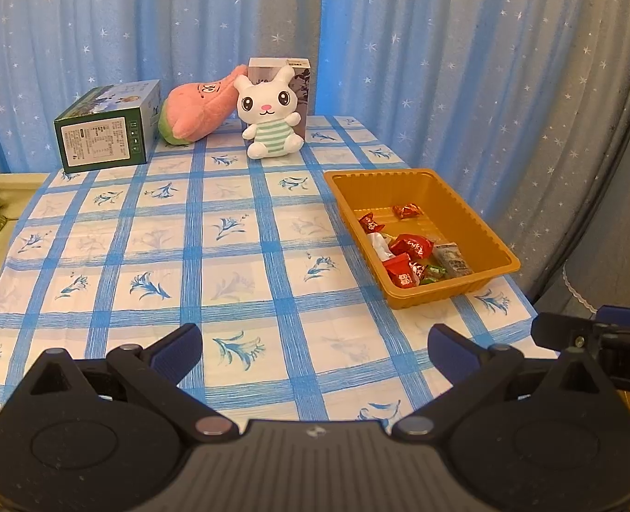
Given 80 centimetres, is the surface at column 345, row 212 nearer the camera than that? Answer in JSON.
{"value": true}
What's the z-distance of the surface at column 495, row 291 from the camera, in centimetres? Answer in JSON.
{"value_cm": 47.1}
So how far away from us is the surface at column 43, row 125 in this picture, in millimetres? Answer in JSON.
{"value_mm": 924}
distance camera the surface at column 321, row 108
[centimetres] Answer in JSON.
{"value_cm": 95.5}
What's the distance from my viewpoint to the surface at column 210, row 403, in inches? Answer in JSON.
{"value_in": 12.5}
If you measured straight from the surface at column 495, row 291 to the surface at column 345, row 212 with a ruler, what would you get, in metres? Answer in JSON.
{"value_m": 0.258}
